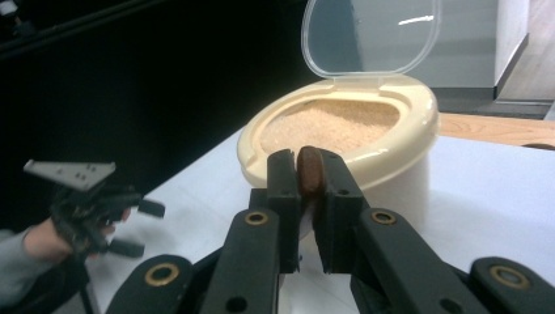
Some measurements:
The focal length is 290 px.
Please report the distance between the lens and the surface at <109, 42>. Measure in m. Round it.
1.04m.
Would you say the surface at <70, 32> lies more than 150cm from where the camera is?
No.
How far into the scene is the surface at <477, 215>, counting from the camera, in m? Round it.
Maybe 0.31m.
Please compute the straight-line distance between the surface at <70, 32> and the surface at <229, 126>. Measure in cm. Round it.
roughly 72cm
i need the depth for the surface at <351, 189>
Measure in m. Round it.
About 0.08m.
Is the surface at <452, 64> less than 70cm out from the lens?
No.
